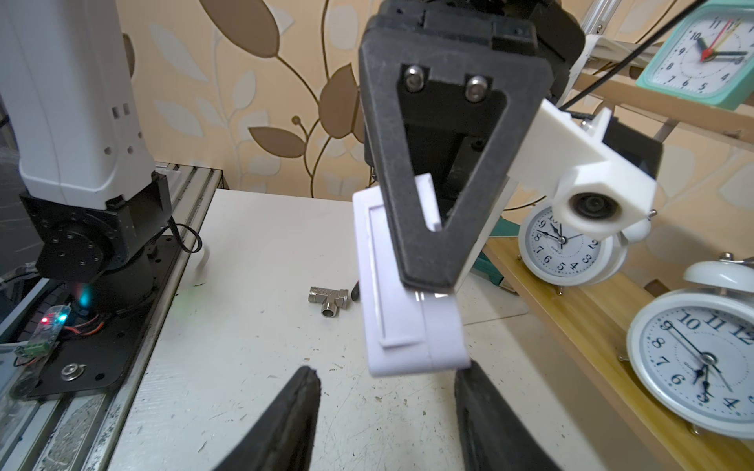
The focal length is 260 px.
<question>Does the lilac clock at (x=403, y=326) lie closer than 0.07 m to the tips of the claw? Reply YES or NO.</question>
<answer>YES</answer>
